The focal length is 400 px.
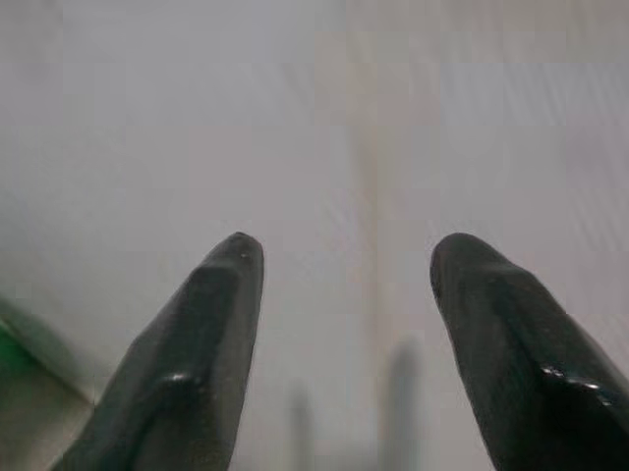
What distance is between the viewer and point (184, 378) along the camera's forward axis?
5.7cm

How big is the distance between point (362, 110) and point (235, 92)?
52 mm

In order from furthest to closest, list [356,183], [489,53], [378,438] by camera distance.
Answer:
1. [378,438]
2. [356,183]
3. [489,53]

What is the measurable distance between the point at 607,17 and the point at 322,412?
247 millimetres

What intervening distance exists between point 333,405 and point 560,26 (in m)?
0.22

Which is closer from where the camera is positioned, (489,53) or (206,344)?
(206,344)

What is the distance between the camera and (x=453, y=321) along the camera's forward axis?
9.0 centimetres

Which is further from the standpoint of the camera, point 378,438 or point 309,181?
point 378,438

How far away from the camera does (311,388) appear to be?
24.8 centimetres

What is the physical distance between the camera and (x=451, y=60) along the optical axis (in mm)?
105

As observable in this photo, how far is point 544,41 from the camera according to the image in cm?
9.2

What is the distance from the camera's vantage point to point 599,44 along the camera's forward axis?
0.09 meters

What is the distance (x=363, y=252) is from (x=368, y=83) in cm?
6.8

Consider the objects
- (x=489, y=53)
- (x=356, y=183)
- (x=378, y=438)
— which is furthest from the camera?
(x=378, y=438)

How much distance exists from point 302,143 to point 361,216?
3.5cm

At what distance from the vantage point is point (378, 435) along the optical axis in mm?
234

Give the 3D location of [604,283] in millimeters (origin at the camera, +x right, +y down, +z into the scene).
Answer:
(86, 15, 117)

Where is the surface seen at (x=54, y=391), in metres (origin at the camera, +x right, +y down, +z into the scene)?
(-0.586, 0.360, 0.894)

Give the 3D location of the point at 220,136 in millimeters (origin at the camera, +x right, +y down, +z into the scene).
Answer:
(-40, -40, 167)

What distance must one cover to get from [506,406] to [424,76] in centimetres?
8.6

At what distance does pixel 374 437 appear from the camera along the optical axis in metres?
0.24

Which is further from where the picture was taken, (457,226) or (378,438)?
(378,438)

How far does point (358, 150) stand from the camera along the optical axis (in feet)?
0.45
